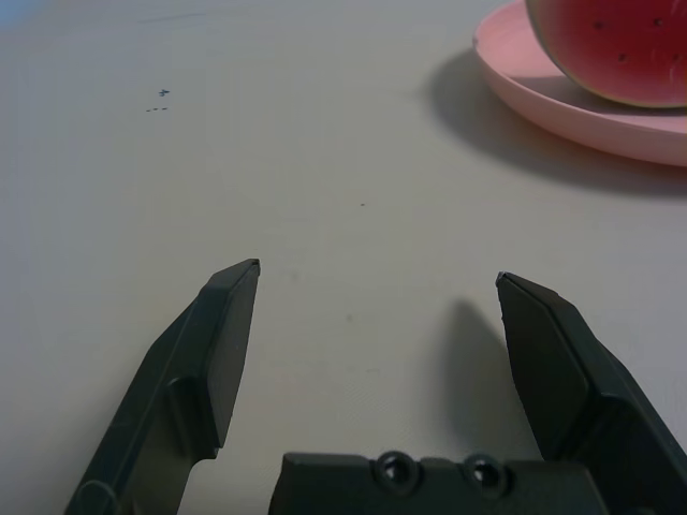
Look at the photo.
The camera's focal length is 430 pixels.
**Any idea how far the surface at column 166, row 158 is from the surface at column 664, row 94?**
Approximately 241 mm

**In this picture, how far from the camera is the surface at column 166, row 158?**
Approximately 227 mm

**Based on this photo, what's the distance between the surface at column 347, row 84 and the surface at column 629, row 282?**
Approximately 192 mm

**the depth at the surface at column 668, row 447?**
Approximately 69 mm

